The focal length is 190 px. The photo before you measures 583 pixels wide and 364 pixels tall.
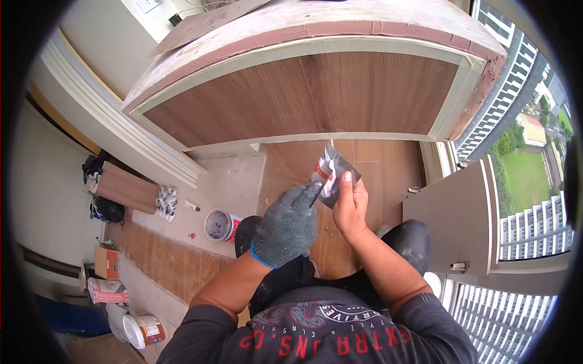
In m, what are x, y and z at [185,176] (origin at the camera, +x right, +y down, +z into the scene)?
(-0.772, -0.048, 1.148)

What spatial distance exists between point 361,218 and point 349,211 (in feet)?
0.091

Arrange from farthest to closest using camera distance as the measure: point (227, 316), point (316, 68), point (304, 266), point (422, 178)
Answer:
point (422, 178), point (304, 266), point (227, 316), point (316, 68)

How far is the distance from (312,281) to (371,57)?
0.497 meters

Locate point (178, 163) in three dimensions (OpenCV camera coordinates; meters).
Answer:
(-0.753, -0.133, 1.022)

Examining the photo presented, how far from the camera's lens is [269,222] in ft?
0.968

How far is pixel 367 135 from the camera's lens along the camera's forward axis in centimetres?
34.2

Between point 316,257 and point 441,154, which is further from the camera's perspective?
point 316,257

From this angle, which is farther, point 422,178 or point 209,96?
point 422,178

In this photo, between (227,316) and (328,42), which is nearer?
(328,42)

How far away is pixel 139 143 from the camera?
0.739 metres

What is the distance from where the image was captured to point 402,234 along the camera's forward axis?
0.388 metres

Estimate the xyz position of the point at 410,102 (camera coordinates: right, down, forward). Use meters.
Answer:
(0.185, -0.131, 0.237)

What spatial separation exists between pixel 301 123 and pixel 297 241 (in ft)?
0.709

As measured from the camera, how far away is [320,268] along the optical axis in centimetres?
81.9

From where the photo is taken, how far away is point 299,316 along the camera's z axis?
253 mm

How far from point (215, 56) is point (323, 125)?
229 millimetres

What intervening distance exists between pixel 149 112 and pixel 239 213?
2.826 ft

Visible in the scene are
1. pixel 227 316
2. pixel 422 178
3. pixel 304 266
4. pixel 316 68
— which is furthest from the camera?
pixel 422 178

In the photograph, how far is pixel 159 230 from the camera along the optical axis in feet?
3.844

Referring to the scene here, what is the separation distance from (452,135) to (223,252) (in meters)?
1.170

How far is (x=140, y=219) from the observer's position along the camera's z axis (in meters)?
1.294

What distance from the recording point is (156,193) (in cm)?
123.8
